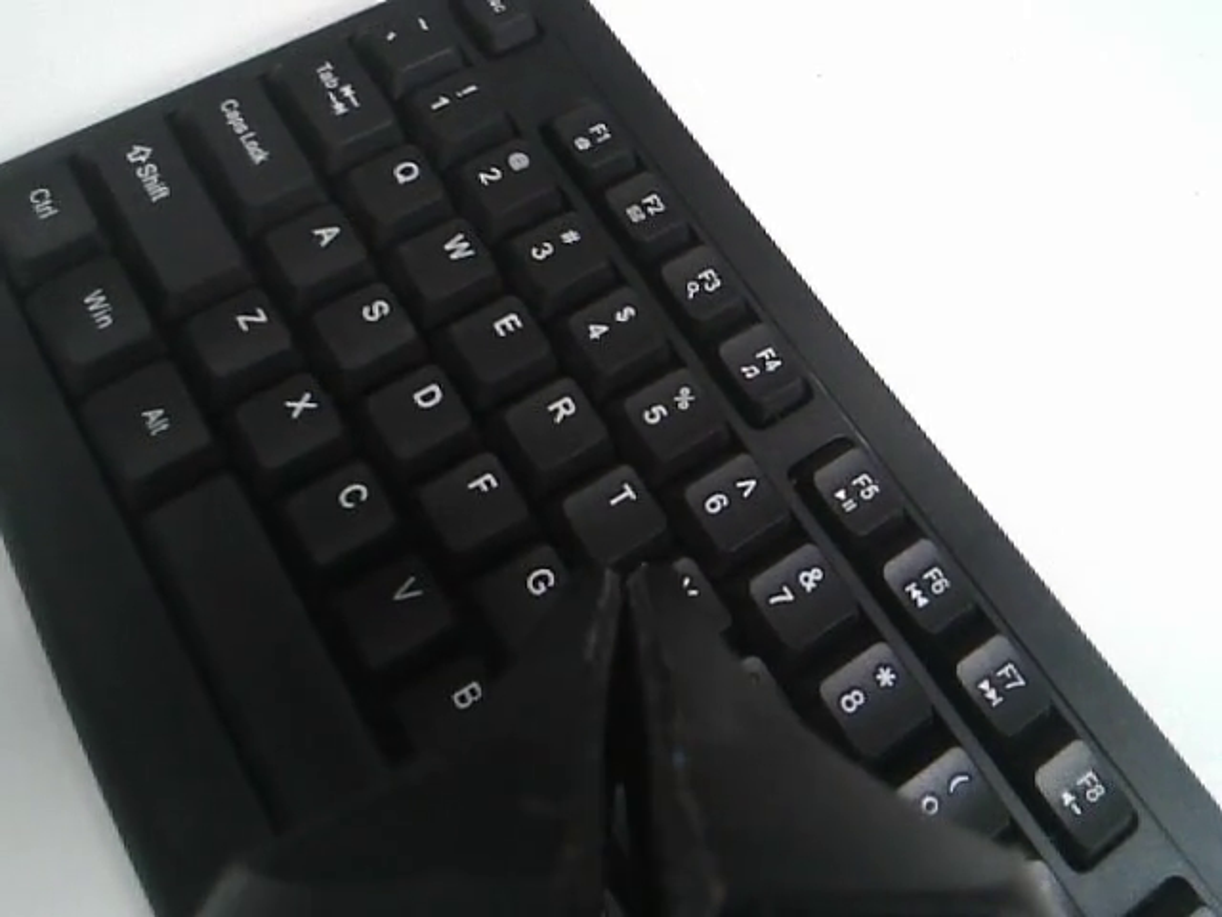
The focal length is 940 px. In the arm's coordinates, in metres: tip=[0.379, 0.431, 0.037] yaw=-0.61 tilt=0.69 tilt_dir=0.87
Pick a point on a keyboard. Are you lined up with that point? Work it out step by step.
Keyboard: pixel (401, 325)
Going straight down, the gripper lands at: (602, 695)
Gap right in the picture ~ -0.036 m
Gap up in the picture ~ 0.062 m
Picture right, in the arm's axes = (cos(yaw), sin(yaw)) = (cos(-0.61), sin(-0.61)) = (0.820, -0.573)
Picture up, in the arm's axes = (-sin(yaw), cos(yaw)) = (0.573, 0.820)
Move = gap right * picture right + gap up * picture up = -0.036 * (0.820, -0.573) + 0.062 * (0.573, 0.820) = (0.006, 0.071) m
New position = tip + move = (0.379, 0.431) + (0.006, 0.071) = (0.385, 0.502) m
Distance to move = sqrt(0.006**2 + 0.071**2) = 0.071 m
Lined up (within 0.02 m)? 0.071 >= 0.02, so no
